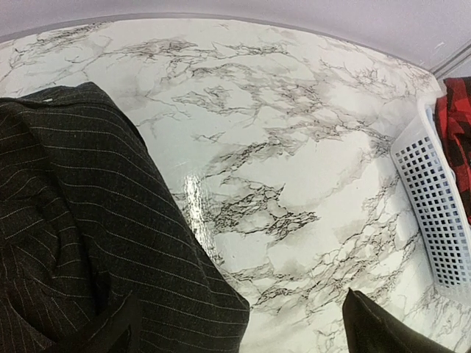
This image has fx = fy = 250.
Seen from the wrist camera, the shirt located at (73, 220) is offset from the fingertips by 4.5 inches to the left.
